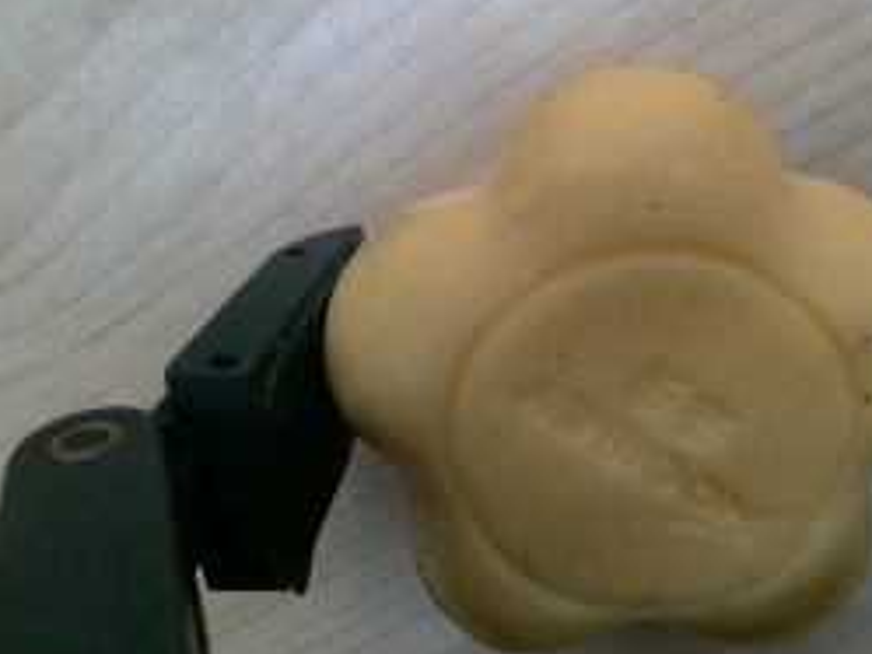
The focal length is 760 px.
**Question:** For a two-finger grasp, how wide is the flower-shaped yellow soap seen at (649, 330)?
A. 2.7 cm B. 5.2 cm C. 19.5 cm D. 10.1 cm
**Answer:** B

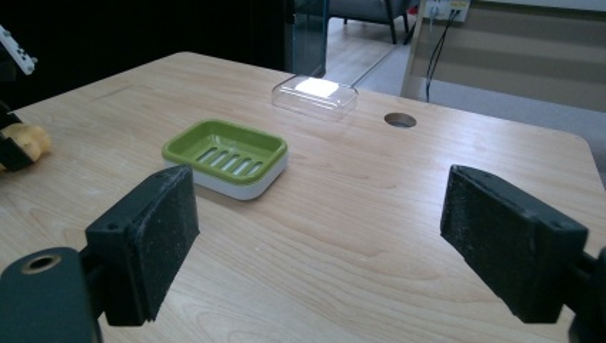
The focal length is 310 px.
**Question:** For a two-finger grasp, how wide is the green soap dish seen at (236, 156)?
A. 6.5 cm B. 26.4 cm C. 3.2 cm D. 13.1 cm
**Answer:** D

